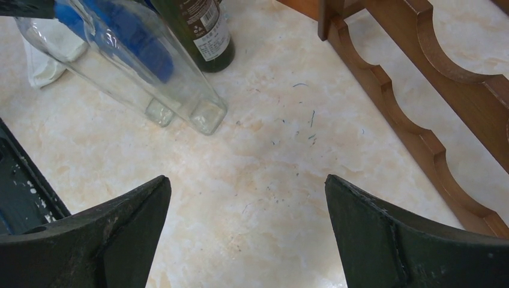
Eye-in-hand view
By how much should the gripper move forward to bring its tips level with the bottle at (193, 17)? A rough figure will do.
About 222 mm.
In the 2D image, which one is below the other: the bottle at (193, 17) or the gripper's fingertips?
In the 2D image, the gripper's fingertips are below the bottle at (193, 17).
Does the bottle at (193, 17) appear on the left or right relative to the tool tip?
I'm going with left.
